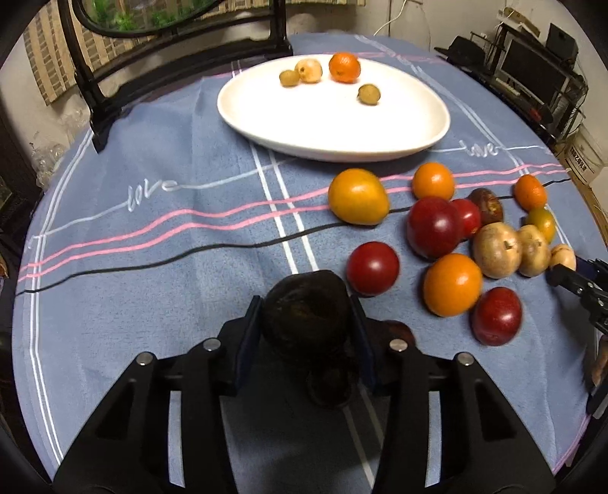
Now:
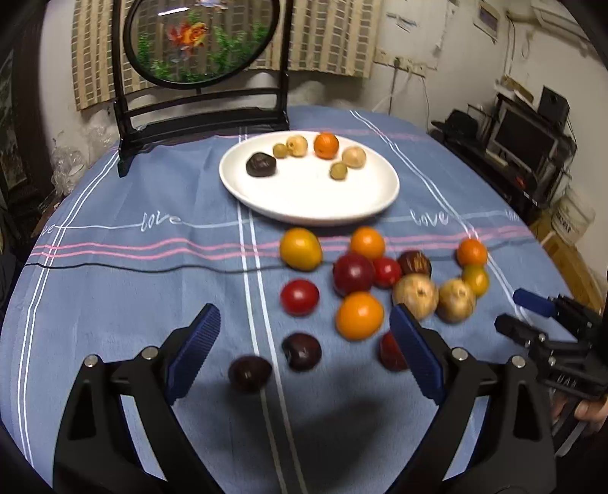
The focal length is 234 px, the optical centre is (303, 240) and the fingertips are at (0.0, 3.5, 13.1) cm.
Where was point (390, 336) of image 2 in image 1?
[487, 304]
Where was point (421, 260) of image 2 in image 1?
[495, 203]
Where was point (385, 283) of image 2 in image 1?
[465, 235]
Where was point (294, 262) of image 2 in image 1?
[354, 217]
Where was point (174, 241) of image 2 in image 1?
[173, 215]
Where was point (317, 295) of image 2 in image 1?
[397, 261]
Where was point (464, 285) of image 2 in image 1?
[538, 233]
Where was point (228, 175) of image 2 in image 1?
[231, 110]
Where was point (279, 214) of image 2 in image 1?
[313, 151]
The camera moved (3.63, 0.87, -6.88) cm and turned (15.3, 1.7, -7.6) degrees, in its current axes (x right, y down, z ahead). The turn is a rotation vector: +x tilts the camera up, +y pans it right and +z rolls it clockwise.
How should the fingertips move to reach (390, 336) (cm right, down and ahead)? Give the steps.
Same point in image 1: (487, 304)
Lens distortion: too large to triangulate
Depth ≈ 15.6 cm
Right of the camera ≈ 6.5 cm
Down from the camera ≈ 7.1 cm
Offset = (right, down, depth) - fingertips = (6.5, 7.1, 15.6) - (0.0, 3.5, 13.1) = (6.5, 3.6, 2.5) cm
Between the fingers? no
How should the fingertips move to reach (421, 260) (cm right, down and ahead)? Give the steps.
Same point in image 1: (495, 203)
Lens distortion: too large to triangulate
Depth ≈ 22.4 cm
Right of the camera ≈ 12.5 cm
Down from the camera ≈ 2.1 cm
Offset = (right, down, depth) - fingertips = (12.5, 2.1, 22.4) - (0.0, 3.5, 13.1) = (12.5, -1.4, 9.3) cm
Between the fingers? no
